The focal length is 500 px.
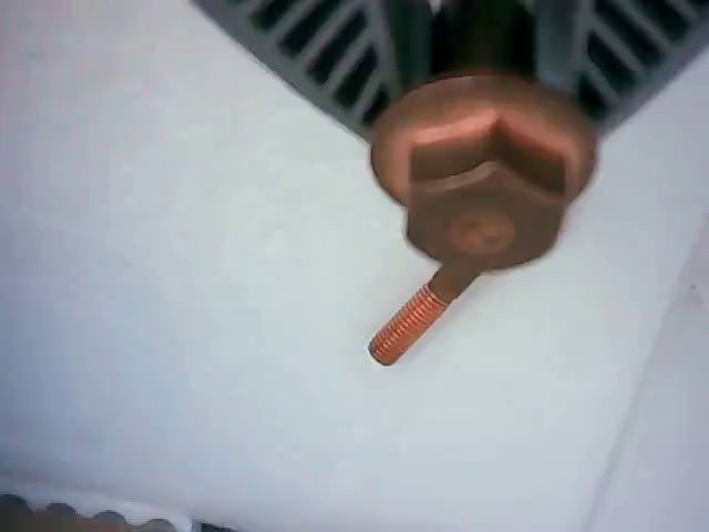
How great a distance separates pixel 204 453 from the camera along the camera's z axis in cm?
28.7

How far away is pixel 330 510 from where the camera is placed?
274 millimetres

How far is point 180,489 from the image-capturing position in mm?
280

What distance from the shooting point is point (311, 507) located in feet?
0.90

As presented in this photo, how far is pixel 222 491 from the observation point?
0.28 m

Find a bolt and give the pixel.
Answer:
(482, 176)

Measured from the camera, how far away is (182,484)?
28.1cm
